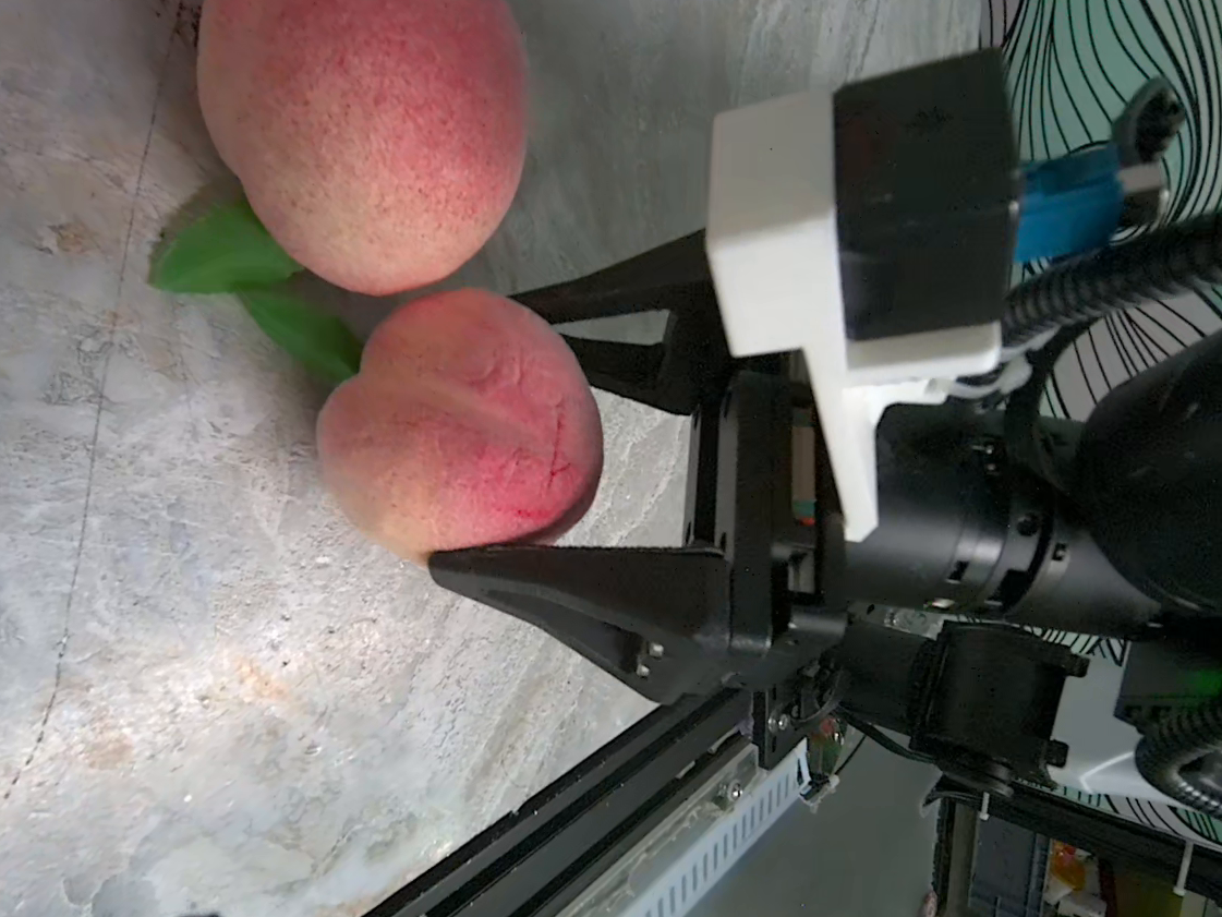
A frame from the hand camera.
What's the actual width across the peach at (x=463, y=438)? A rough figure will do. roughly 8 cm
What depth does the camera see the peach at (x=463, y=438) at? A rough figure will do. roughly 19 cm
